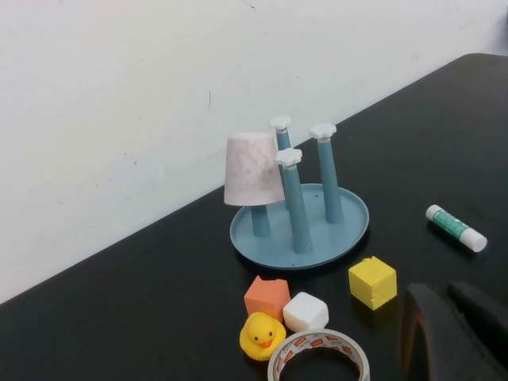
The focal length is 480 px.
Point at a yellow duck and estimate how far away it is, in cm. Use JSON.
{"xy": [262, 335], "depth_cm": 47.4}
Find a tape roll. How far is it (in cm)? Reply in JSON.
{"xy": [330, 339], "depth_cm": 47.5}
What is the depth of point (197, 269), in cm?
64.5
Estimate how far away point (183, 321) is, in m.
0.56
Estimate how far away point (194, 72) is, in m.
0.74
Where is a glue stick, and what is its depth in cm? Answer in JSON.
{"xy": [452, 225], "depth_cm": 59.0}
